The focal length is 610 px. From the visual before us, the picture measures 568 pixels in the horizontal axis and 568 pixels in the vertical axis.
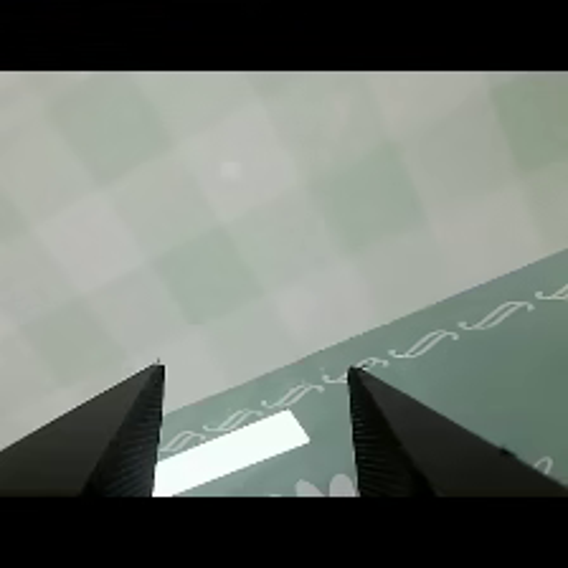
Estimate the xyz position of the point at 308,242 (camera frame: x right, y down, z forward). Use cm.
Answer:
(1.9, -2.3, 26.7)

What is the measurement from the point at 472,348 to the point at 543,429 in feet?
0.202

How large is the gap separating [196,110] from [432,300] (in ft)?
0.434

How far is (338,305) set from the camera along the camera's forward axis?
0.280 m

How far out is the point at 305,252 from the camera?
26.9cm

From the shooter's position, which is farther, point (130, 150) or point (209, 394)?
point (209, 394)

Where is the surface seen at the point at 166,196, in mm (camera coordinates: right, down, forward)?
(-42, -42, 262)

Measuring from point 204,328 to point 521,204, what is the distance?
150 mm

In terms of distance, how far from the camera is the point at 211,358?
11.74 inches

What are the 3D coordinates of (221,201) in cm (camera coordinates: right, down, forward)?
(-1.8, -4.0, 26.1)

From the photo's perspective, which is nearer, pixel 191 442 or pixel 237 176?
pixel 237 176

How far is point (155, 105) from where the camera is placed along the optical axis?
0.803 ft

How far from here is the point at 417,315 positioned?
280 mm

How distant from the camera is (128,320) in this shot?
291 mm

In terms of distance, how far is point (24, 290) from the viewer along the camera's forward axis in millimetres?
287

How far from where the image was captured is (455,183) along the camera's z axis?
25.1cm

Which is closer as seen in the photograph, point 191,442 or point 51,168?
point 51,168

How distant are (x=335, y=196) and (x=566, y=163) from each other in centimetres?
9.2

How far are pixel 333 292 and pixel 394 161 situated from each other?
0.065 m

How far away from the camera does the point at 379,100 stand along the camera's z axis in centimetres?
23.8

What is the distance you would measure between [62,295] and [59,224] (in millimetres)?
36
